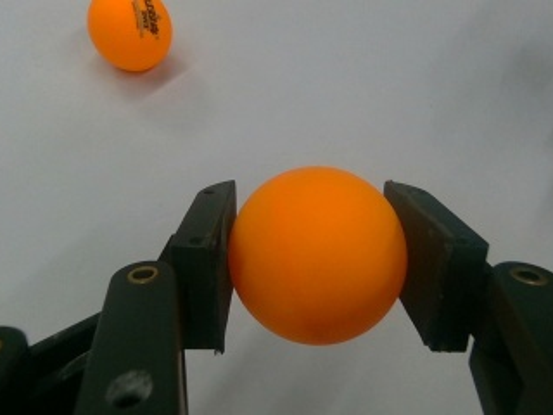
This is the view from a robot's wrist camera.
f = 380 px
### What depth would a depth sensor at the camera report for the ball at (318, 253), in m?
0.077 meters

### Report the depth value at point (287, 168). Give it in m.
0.190 meters

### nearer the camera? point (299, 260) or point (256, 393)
point (299, 260)

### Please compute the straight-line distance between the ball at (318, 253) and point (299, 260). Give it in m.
0.004 meters

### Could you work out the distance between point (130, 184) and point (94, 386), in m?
0.137 meters

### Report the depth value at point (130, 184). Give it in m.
0.172 meters

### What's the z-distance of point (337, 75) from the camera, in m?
0.223 meters

